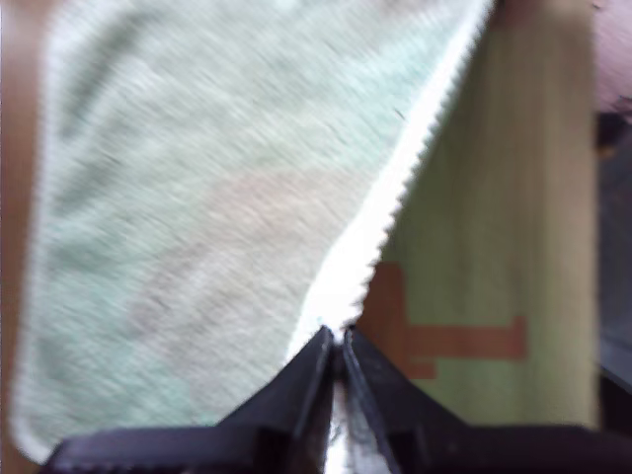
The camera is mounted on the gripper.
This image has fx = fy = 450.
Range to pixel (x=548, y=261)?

0.206 m.

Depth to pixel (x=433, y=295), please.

0.214 m.

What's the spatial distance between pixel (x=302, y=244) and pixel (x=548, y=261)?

0.115 m.

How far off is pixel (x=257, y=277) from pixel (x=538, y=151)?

0.148 m.

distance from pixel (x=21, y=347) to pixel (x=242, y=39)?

0.214 m.

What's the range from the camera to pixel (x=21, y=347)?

0.257 m.

